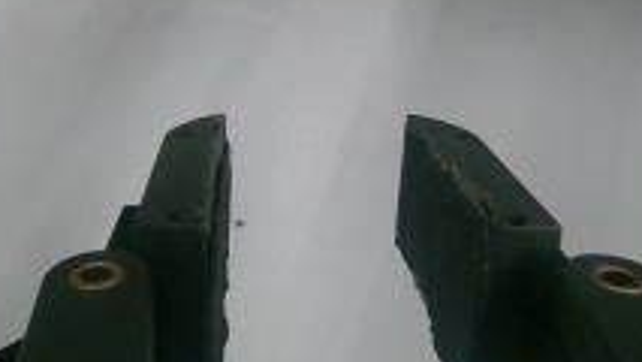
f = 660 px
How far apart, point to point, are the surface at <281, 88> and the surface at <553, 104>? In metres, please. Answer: My estimate is 0.11 metres.
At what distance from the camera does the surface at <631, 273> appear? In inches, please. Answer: It's roughly 3 inches from the lens.
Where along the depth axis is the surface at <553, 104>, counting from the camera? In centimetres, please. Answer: About 28 centimetres.
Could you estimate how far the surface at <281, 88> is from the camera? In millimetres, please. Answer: Roughly 257 millimetres from the viewpoint.
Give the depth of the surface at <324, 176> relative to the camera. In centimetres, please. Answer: It's roughly 25 centimetres from the lens.
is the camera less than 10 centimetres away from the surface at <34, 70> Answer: nope
